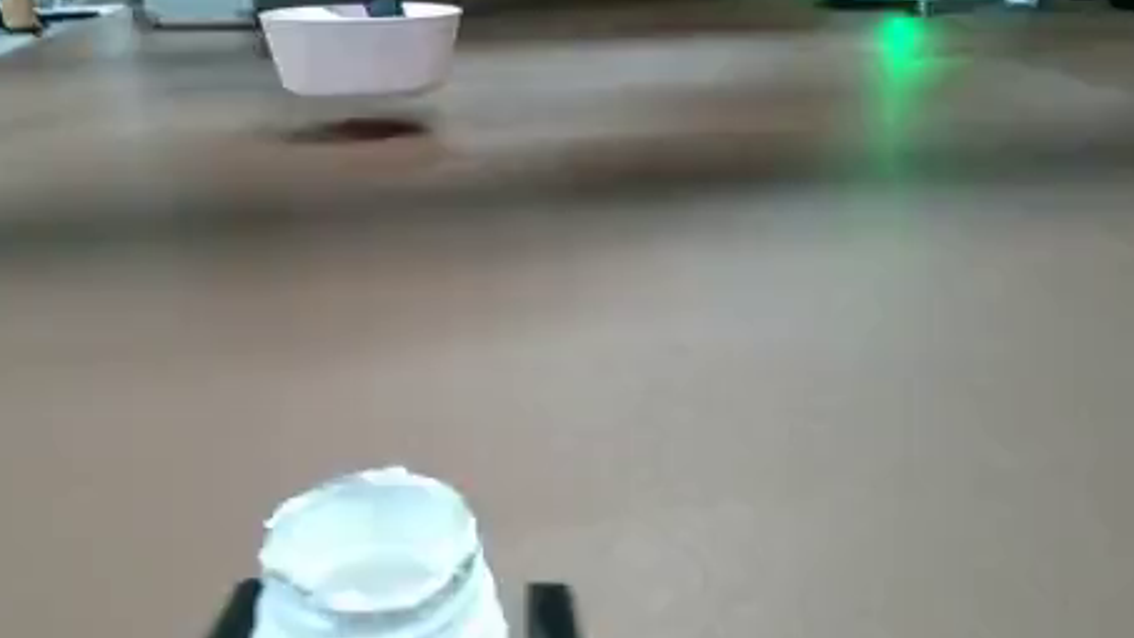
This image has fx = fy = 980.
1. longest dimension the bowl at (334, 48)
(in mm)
Approximately 102 mm.
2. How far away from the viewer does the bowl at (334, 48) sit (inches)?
Approximately 21.0 in.
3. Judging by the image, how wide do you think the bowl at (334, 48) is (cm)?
Approximately 4.7 cm.
